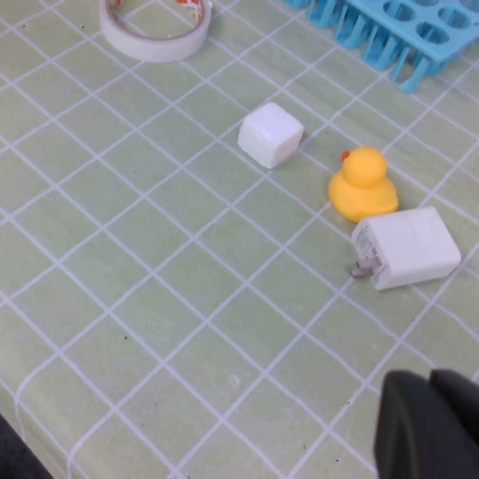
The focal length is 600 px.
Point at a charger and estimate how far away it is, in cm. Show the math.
Location: (404, 247)
Endpoints: (396, 212), (410, 284)
Size in pixels = √((410 - 396)² + (284 - 212)²) = 73 px
Actual size ≈ 4.9 cm
Distance from the camera = focal length × actual size / size in pixels = 600 × 4.9 / 73 = 40.3 cm
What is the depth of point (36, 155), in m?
0.450
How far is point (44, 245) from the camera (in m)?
0.411
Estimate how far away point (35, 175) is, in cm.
44.1
